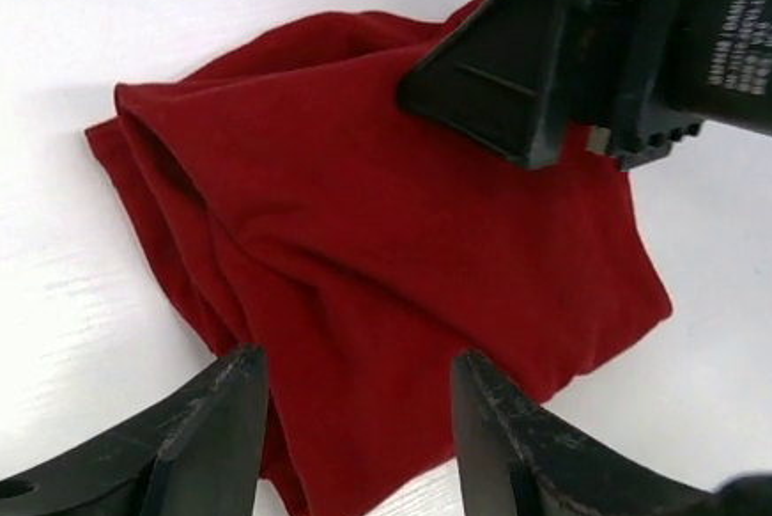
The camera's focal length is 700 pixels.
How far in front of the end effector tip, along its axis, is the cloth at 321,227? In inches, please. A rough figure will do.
roughly 4 inches
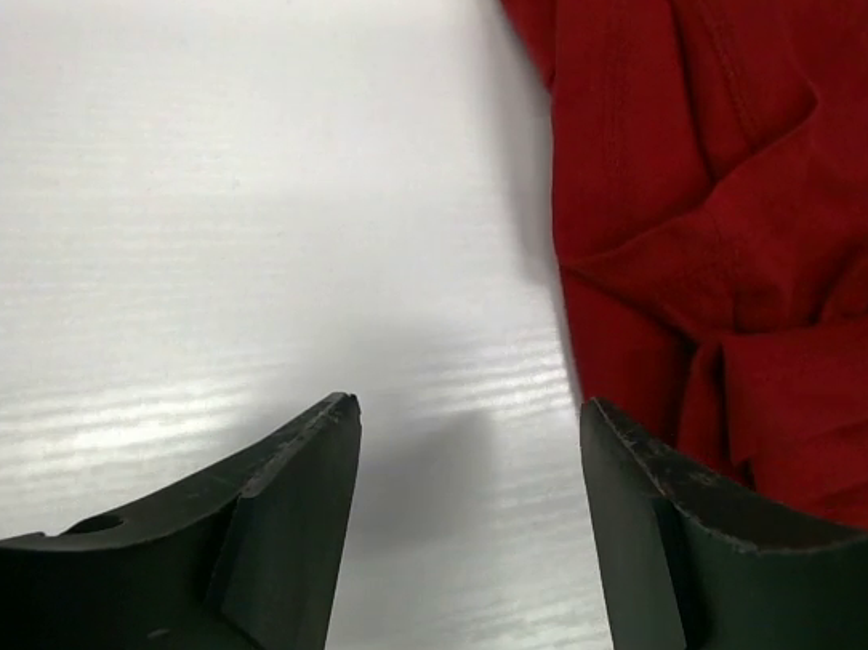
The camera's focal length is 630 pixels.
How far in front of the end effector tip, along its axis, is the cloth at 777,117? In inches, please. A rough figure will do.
roughly 4 inches
